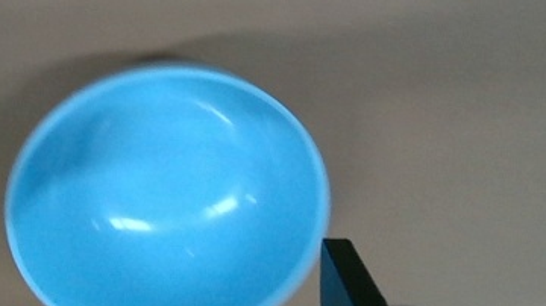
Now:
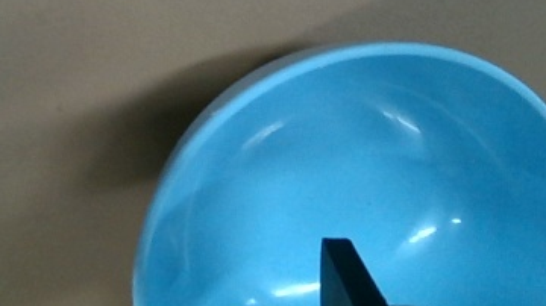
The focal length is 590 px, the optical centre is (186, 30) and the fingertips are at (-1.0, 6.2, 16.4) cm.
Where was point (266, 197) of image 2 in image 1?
[120, 152]
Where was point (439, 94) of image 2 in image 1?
[254, 114]
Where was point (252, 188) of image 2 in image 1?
[109, 142]
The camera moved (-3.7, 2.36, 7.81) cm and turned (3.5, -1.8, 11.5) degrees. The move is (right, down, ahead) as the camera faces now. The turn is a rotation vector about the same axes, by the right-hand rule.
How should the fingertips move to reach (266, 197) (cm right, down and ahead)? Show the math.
Same point in image 1: (120, 152)
Lens distortion: small
Corrected for the turn = (120, 152) rotated by (-3.5, 1.8, -11.5) degrees = (167, 199)
Parallax in x = 167 - 266 = -99 px
Pixels from centre = 167 - 186 = -19 px
Depth = (focal length * move right - pixels from centre * move ahead) / parallax = (590 * (-3.7) - (-19) * 7.81) / (-99) = (-2183 - (-148.39)) / (-99) = -2034.61 / (-99) = 20.6 cm
Right of the camera = (x - centre x) * depth / focal length = (266 - 186) * 20.6 / 590 = 2.8 cm
Down from the camera = (y - centre y) * depth / focal length = (197 - 30) * 20.6 / 590 = 5.8 cm
Offset = (right, down, depth) - fingertips = (2.8, 5.8, 20.6) - (-1.0, 6.2, 16.4) = (3.8, -0.4, 4.2) cm
Between the fingers? no
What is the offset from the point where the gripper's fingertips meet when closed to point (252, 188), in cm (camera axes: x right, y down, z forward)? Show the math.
Same point in image 1: (109, 142)
Lens distortion: small
Corrected for the turn = (109, 142) rotated by (-3.5, 1.8, -11.5) degrees = (154, 191)
Parallax in x = 154 - 252 = -98 px
Pixels from centre = 154 - 186 = -32 px
Depth = (focal length * move right - pixels from centre * move ahead) / parallax = (590 * (-3.7) - (-32) * 7.81) / (-98) = (-2183 - (-249.92)) / (-98) = -1933.08 / (-98) = 19.7 cm
Right of the camera = (x - centre x) * depth / focal length = (252 - 186) * 19.7 / 590 = 2.2 cm
Down from the camera = (y - centre y) * depth / focal length = (188 - 30) * 19.7 / 590 = 5.3 cm
Offset = (right, down, depth) - fingertips = (2.2, 5.3, 19.7) - (-1.0, 6.2, 16.4) = (3.2, -0.9, 3.3) cm
Between the fingers? no
